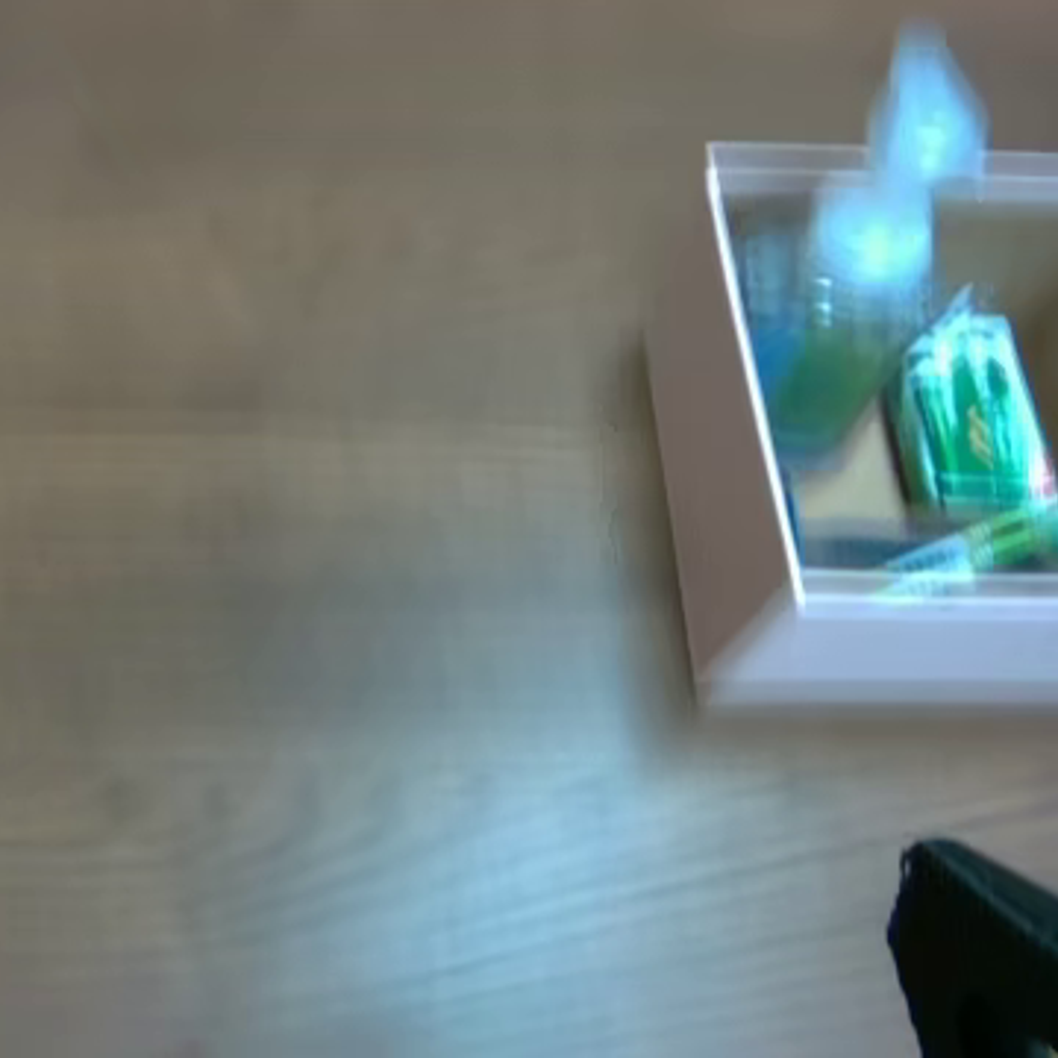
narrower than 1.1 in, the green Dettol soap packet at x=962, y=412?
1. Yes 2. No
2
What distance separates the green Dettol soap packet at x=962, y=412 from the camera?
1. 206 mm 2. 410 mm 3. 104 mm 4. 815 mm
2
